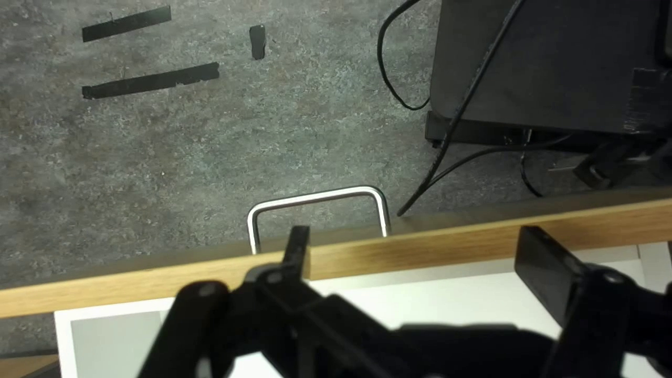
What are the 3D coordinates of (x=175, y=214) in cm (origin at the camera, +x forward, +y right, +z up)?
(119.1, -50.0, -7.7)

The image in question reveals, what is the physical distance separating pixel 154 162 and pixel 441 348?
4.213 ft

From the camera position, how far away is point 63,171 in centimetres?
130.2

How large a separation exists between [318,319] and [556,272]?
0.088m

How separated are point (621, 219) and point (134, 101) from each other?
53.65 inches

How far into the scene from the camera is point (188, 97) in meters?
1.195

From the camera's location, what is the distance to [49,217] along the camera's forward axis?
130.9 cm

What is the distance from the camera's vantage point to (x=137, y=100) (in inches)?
48.83

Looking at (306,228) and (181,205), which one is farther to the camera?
(181,205)

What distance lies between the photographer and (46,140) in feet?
4.346

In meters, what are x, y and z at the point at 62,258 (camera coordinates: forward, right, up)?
(1.292, -0.922, -0.229)

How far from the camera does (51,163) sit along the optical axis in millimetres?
1315

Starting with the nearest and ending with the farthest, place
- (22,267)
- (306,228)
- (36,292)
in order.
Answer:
1. (306,228)
2. (36,292)
3. (22,267)

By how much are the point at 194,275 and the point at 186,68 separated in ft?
3.752

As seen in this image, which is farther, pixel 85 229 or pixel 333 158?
pixel 85 229

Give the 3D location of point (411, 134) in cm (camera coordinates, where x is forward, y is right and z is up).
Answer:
(102.3, 19.7, 14.8)

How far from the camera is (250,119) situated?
1.140 m

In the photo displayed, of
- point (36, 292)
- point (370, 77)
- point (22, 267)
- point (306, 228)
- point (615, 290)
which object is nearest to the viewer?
point (615, 290)

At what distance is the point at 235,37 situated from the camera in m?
1.164

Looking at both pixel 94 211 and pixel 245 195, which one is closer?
pixel 245 195

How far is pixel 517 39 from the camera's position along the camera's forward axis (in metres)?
0.285

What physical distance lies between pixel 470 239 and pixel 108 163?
1.355 metres

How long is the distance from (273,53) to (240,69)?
0.112m
